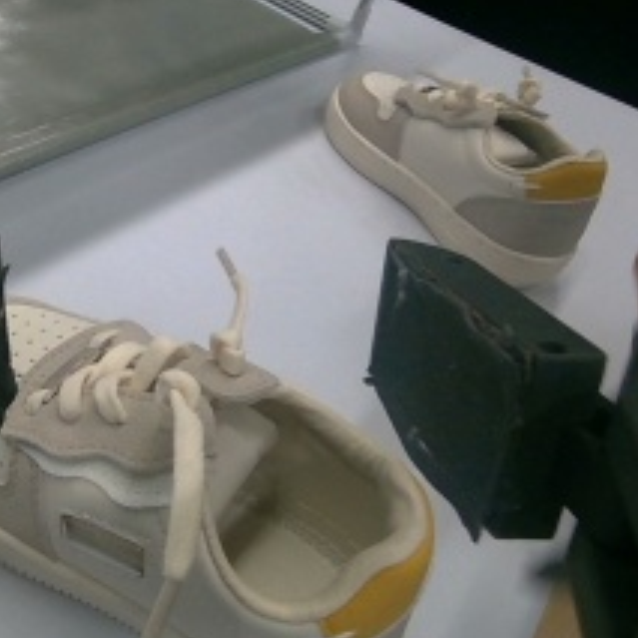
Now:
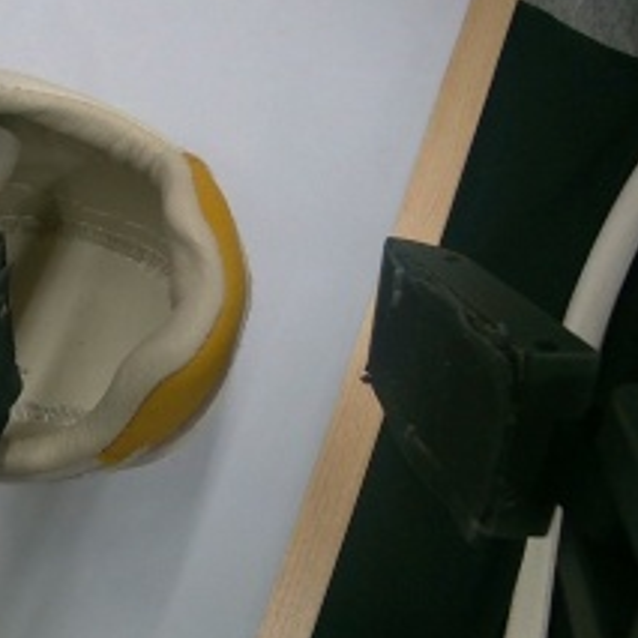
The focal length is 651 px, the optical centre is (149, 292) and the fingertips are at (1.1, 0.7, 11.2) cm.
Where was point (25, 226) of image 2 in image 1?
[248, 504]
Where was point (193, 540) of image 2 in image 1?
out of view
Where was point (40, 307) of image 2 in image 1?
[249, 557]
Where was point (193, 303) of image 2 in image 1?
[405, 529]
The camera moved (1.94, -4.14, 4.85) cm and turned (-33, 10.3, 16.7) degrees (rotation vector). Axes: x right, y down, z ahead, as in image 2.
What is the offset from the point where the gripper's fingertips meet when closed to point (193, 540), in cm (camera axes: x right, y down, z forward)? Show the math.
Match in image 1: out of view, so can't triangulate
Estimated depth ≈ 14.9 cm
Right of the camera = (x − centre x) × depth ÷ focal length = (193 − 149) × 14.9 ÷ 651 = 1.0 cm
Down from the camera = (y − centre y) × depth ÷ focal length = (540 − 292) × 14.9 ÷ 651 = 5.7 cm
Offset = (right, down, depth) − fingertips = (1.0, 5.7, 14.9) − (1.1, 0.7, 11.2) = (-0.1, 5.0, 3.7) cm
If I closed now, would that point be between the fingertips? no
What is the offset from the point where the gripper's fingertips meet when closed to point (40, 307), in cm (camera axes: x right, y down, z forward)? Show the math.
Match in image 1: (249, 557)
Lens distortion: small
Corrected for the turn = (249, 557) rotated by (33, -10.3, -16.7) degrees = (141, 150)
Disparity in y = 150 − 307 = -157 px
Pixels from centre = 150 − 292 = -142 px
Depth = (focal length × move down − pixels from centre × move ahead) ÷ disparity = (651 × (-4.14) − (-142) × 4.85) ÷ (-157) = (-2695.14 − (-688.7)) ÷ (-157) = -2006.44 ÷ (-157) = 12.8 cm
Right of the camera = (x − centre x) × depth ÷ focal length = (40 − 149) × 12.8 ÷ 651 = -2.1 cm
Down from the camera = (y − centre y) × depth ÷ focal length = (307 − 292) × 12.8 ÷ 651 = 0.3 cm
Offset = (right, down, depth) − fingertips = (-2.1, 0.3, 12.8) − (1.1, 0.7, 11.2) = (-3.2, -0.4, 1.6) cm
If I closed now, would that point be between the fingertips? no
